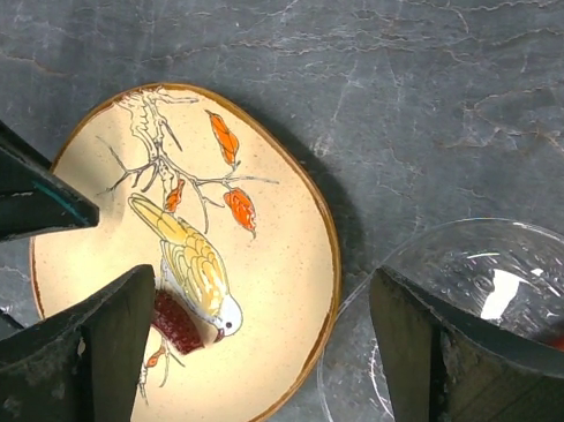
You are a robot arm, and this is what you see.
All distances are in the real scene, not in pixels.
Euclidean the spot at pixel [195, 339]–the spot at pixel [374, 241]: 11.2 cm
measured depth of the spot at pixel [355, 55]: 23.4 cm
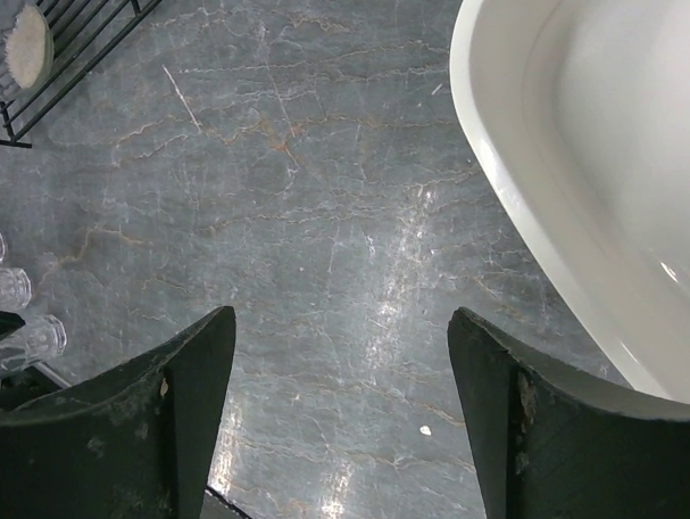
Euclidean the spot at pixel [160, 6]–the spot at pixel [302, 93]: 15.9 cm
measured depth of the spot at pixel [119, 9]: 37.0 cm
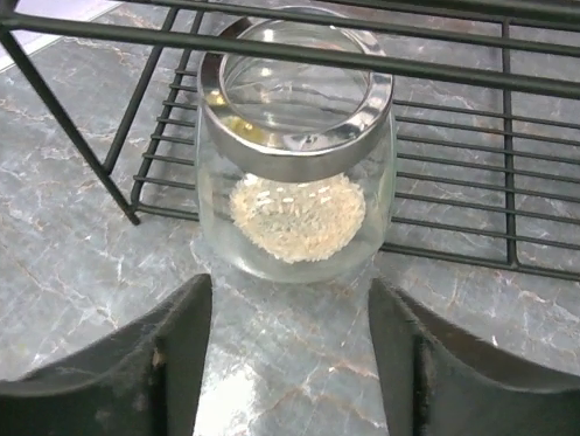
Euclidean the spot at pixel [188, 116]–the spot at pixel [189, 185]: 5.7 cm
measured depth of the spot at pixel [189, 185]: 27.2 cm
